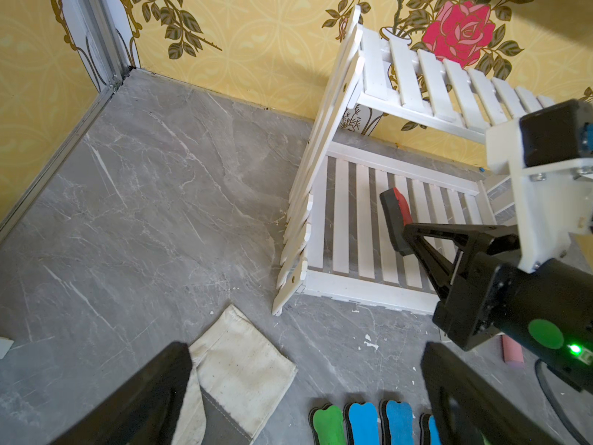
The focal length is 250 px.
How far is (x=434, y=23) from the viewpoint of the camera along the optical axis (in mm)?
432

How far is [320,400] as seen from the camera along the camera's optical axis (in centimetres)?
33.4

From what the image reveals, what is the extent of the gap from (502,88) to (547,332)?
0.236 m

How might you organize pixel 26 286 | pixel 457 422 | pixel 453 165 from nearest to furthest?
1. pixel 457 422
2. pixel 26 286
3. pixel 453 165

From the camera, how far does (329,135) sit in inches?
8.93

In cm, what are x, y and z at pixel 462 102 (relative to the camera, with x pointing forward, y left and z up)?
(21.6, -14.9, 10.1)

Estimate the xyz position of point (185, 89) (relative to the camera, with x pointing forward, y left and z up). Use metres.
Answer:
(0.536, 0.240, 0.270)

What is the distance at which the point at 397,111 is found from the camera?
0.194 meters

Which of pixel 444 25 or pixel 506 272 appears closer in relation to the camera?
pixel 506 272

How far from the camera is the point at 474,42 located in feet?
1.471

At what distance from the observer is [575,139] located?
13.6cm

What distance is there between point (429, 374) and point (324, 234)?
0.215 metres

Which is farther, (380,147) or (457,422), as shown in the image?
(380,147)

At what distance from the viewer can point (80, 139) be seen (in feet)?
1.406

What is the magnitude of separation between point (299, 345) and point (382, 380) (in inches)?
5.13

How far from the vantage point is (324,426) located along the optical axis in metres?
0.305

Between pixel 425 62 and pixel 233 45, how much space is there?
40.4 cm
